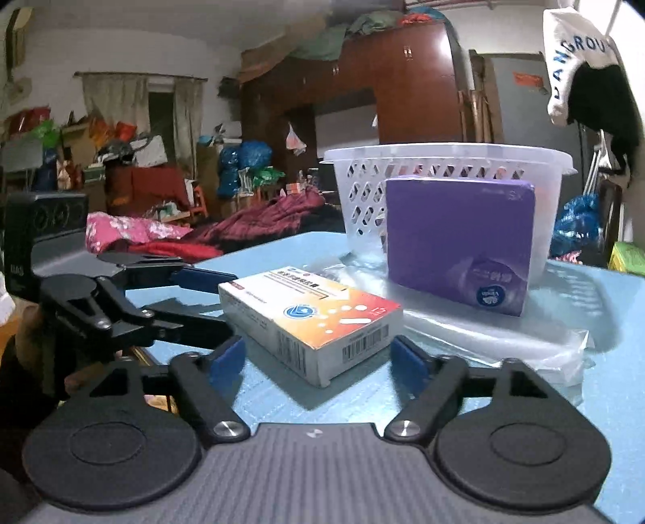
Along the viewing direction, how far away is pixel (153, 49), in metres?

2.61m

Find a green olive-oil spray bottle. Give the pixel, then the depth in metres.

no green olive-oil spray bottle in this image

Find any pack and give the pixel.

(460, 238)

